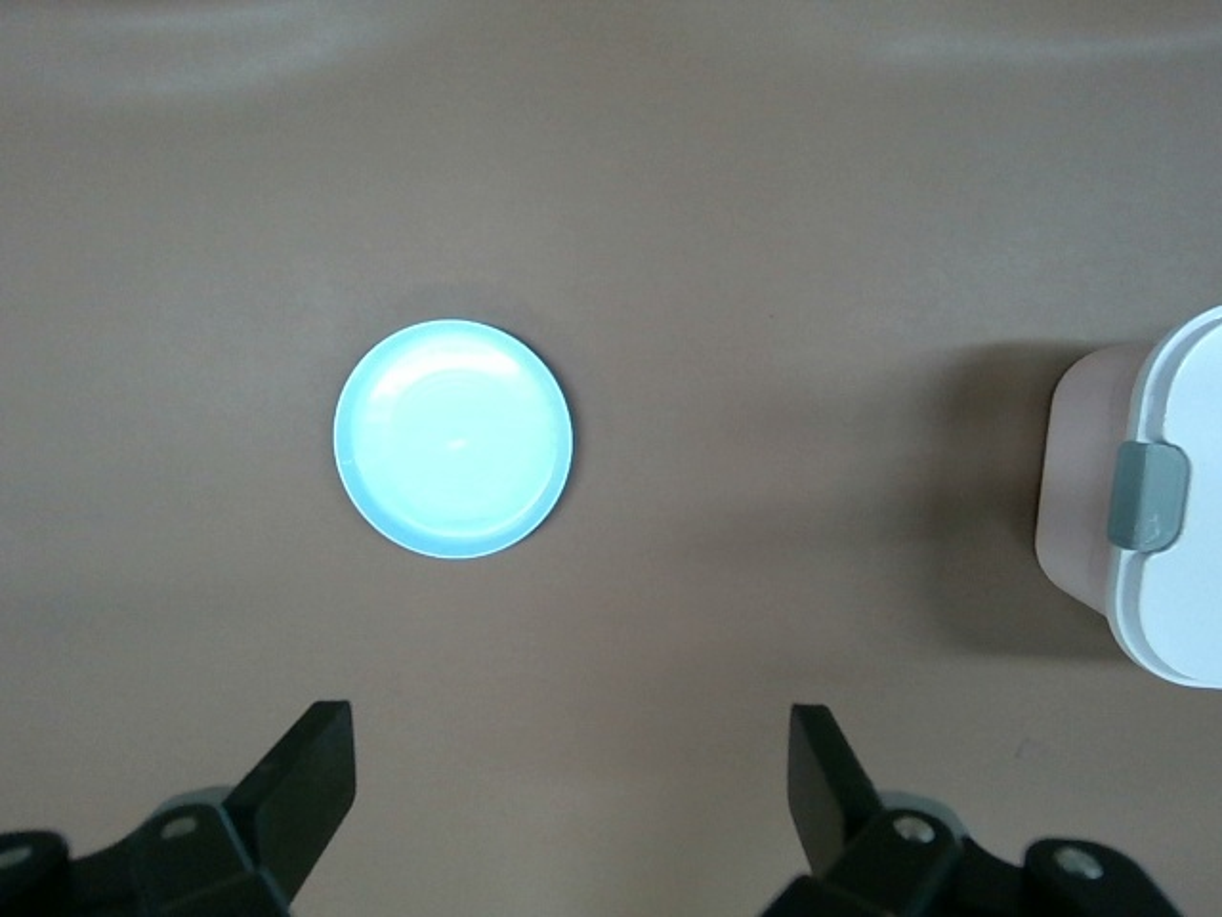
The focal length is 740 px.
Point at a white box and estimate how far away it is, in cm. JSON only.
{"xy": [1169, 505], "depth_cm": 43.8}
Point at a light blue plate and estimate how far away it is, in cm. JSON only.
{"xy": [453, 436], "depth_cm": 58.7}
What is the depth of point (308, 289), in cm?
57.8
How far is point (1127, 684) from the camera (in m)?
0.61
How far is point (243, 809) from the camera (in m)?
0.12
